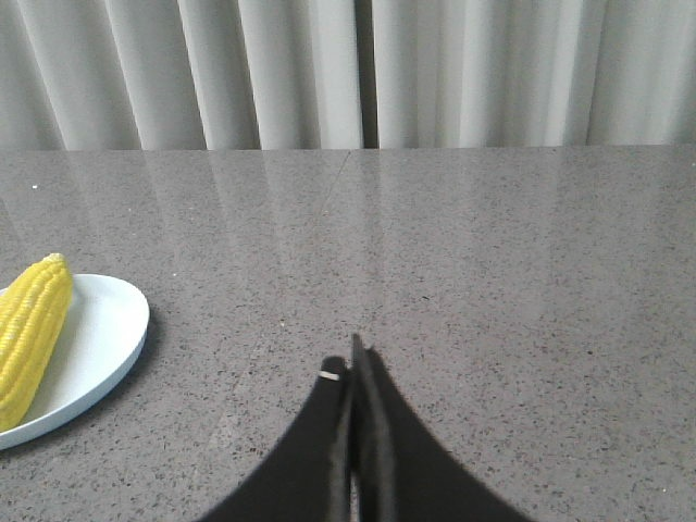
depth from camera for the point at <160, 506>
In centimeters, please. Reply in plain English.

Depth: 29.4cm.

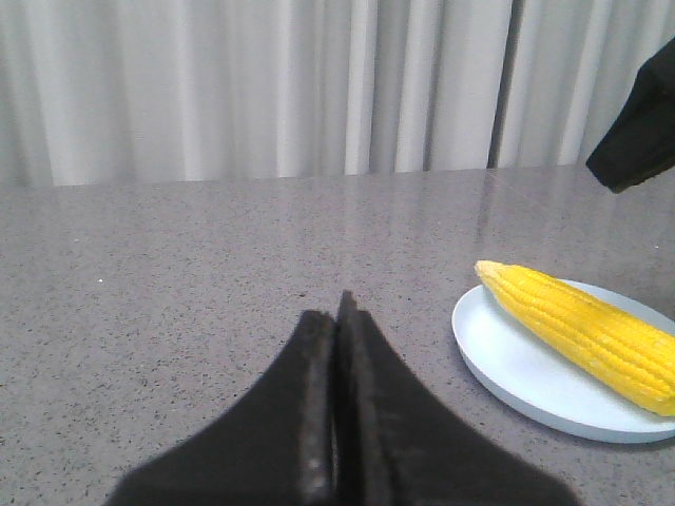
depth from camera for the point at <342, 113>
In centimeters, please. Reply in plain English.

Depth: 77.4cm.

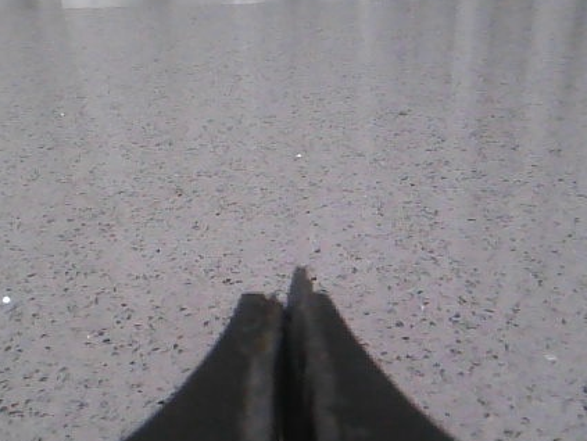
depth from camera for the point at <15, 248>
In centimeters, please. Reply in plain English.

Depth: 28.5cm.

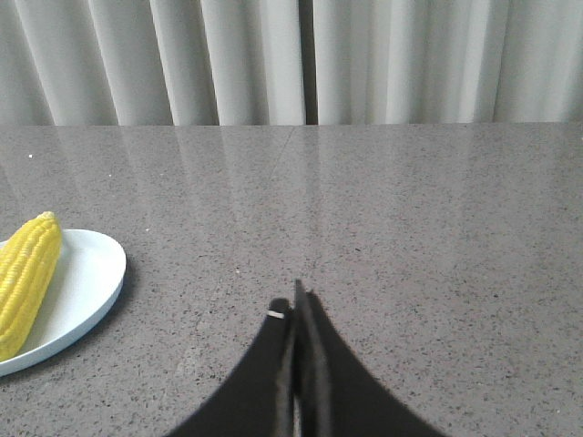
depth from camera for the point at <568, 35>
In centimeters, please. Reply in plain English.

Depth: 63.5cm.

